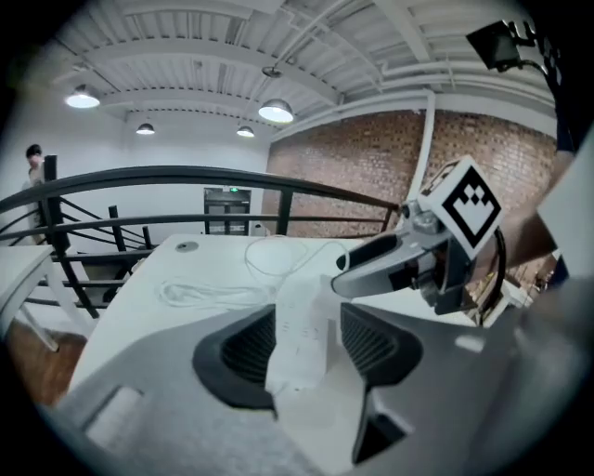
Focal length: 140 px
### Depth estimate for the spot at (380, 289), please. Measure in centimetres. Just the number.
12.1

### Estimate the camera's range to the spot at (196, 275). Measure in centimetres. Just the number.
25.1

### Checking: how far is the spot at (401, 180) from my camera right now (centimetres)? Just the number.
148.8

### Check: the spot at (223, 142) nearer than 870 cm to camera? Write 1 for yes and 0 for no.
1

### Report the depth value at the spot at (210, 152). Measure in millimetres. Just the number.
3730

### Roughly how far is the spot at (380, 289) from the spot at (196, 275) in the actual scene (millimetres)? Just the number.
329

